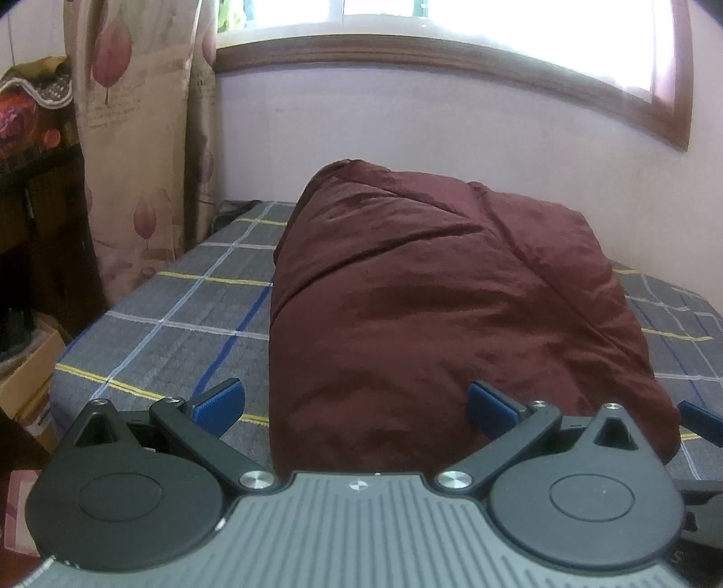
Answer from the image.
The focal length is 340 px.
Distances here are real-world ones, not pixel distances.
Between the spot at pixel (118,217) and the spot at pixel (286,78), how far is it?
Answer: about 529 millimeters
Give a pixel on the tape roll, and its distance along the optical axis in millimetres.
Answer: not in the image
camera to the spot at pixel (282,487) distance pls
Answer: about 60 millimeters
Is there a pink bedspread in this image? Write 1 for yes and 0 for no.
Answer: 0
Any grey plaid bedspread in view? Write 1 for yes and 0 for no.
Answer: 1
